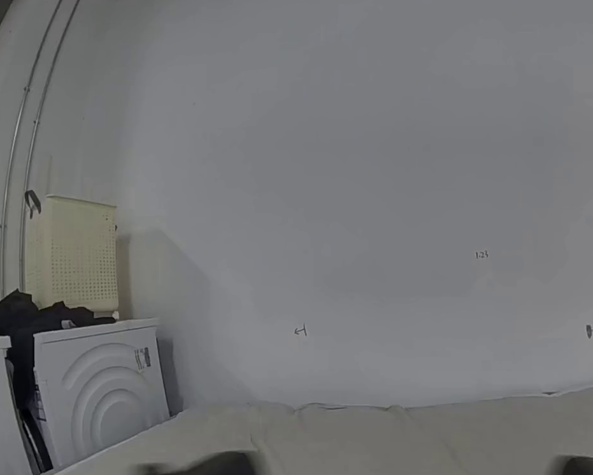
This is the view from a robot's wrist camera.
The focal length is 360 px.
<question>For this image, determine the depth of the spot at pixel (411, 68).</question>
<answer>121 cm from the camera.</answer>
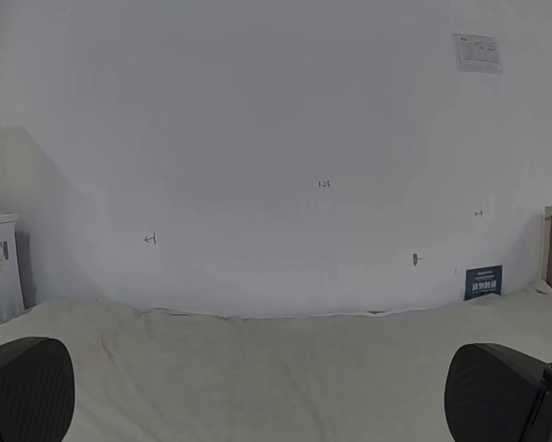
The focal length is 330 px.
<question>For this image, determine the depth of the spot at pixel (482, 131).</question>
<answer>109 cm from the camera.</answer>
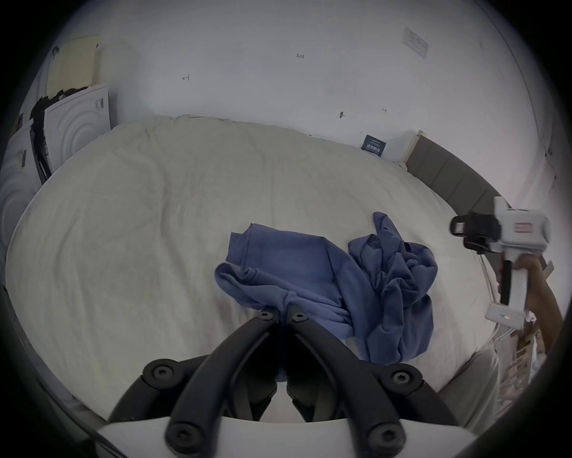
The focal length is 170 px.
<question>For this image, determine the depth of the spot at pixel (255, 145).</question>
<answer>53 cm from the camera.</answer>
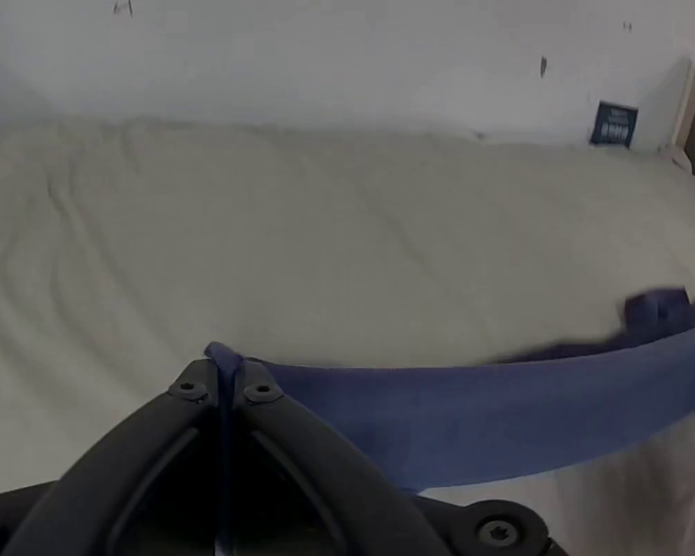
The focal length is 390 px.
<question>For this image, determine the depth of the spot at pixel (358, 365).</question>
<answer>35 cm from the camera.</answer>
